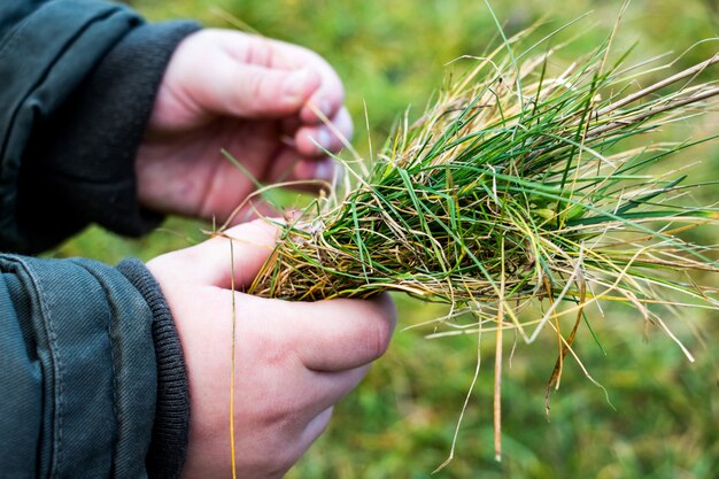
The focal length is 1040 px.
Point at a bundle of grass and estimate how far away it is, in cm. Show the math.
Location: (518, 200)
Edge pixels: (256, 279), (697, 141)
Apparent span = √((697 - 256)² + (279 - 141)²) = 462 px
True span ≈ 16.0 cm
Depth = focal length · true span / apparent span = 1040 · 16.0 / 462 = 36.0 cm
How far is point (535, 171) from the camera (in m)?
0.362
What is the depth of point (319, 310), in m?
0.381
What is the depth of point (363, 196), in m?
0.373
